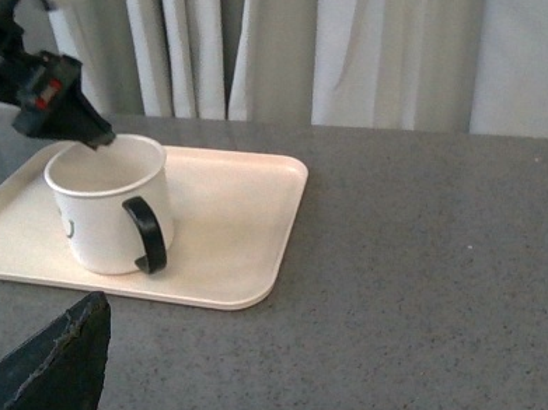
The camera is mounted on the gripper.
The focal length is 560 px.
- Judging from the image, how far is the spot at (362, 221) from the spot at (101, 100)?
[A] 121.4 centimetres
[B] 209.9 centimetres
[C] 40.6 centimetres
[D] 70.2 centimetres
- [C]
- I need to know: is the spot at (362, 221) nearer the camera than the spot at (206, 335) is?
[A] No
[B] Yes
- [A]
- Is the spot at (379, 70) farther from the camera than the spot at (73, 130), or is it the other way around?
[A] the spot at (73, 130)
[B] the spot at (379, 70)
- [B]
- Compare the depth of the spot at (101, 100) and the spot at (279, 196). Which is farther?
[A] the spot at (101, 100)
[B] the spot at (279, 196)
- [A]
- Distance between the spot at (279, 196) and the spot at (73, 130) please
[A] 3.0 centimetres
[B] 5.8 centimetres
[C] 21.7 centimetres
[D] 11.2 centimetres
- [C]
